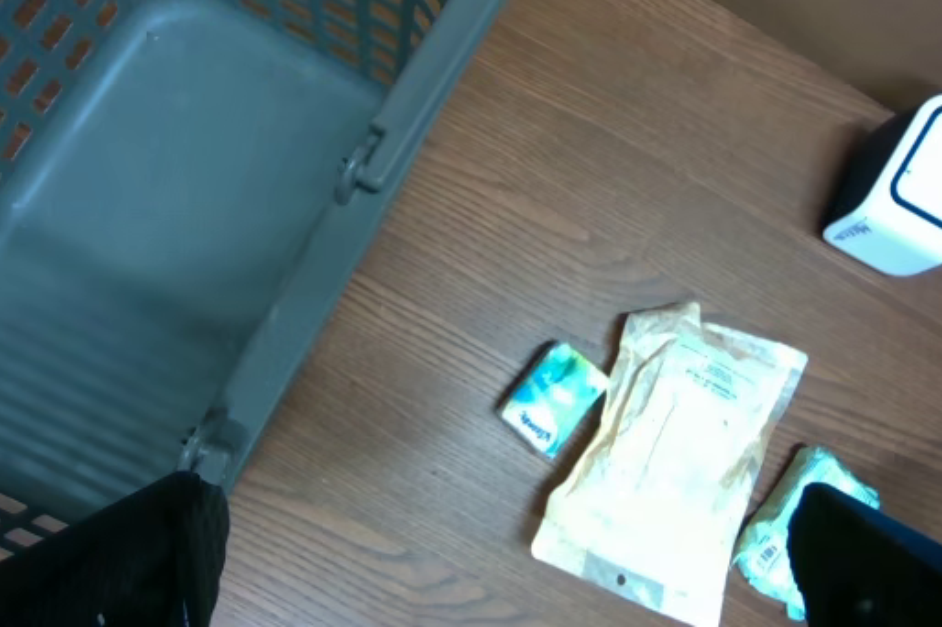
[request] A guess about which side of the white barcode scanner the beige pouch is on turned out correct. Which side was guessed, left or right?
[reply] left
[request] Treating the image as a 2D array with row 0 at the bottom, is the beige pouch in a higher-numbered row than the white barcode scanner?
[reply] no
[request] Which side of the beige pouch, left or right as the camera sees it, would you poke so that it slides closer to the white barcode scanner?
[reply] left
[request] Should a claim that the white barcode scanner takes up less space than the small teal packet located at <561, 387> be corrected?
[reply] yes
